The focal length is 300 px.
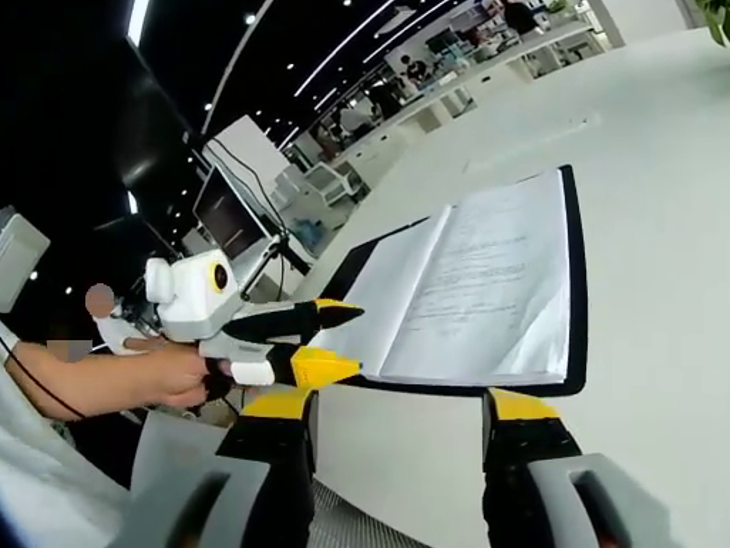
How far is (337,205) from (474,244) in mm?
3367

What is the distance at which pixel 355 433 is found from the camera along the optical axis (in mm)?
273

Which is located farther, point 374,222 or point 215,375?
point 374,222

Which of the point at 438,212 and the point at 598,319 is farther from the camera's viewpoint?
the point at 438,212

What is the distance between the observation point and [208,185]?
2.314ft

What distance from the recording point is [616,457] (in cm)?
10.1

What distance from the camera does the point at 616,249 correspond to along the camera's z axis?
193mm

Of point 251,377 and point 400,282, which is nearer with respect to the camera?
point 251,377

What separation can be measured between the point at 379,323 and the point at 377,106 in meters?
4.863

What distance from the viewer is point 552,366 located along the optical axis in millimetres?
170

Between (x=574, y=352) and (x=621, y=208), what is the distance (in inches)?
6.56

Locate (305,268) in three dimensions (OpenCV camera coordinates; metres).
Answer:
(-0.186, -0.017, 0.924)

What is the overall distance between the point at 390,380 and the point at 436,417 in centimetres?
7.5

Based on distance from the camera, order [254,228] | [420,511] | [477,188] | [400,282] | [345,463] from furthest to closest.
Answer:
[254,228], [477,188], [400,282], [345,463], [420,511]

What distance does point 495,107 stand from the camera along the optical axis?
0.781m

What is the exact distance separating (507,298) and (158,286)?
0.300 meters

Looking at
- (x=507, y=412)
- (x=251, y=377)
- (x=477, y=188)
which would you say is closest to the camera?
(x=507, y=412)

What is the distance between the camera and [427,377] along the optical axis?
0.249 m

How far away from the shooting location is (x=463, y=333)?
255 mm

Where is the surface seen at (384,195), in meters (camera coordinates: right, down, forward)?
(0.055, -0.224, 0.840)

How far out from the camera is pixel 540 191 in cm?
32.4

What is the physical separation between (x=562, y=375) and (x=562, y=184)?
258 mm

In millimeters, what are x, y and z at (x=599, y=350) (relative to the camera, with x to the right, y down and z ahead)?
(161, 56, 157)
